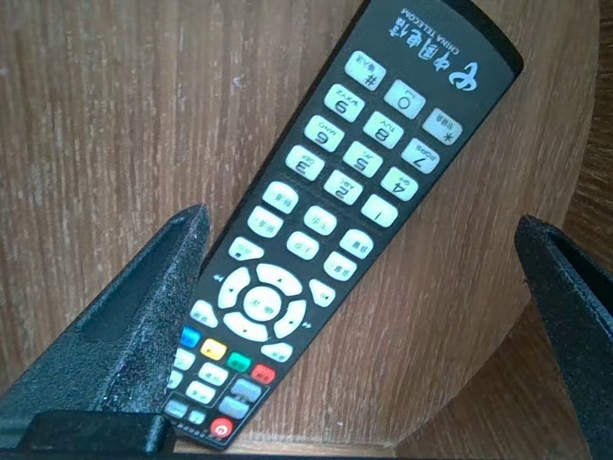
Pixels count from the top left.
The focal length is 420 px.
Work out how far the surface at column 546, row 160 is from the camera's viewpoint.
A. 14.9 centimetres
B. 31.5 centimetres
A
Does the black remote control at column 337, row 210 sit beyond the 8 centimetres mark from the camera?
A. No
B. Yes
B
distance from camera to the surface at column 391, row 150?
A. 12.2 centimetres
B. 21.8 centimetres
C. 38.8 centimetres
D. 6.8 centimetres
A
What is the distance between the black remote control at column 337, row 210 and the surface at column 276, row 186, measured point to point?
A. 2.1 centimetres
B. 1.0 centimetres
A
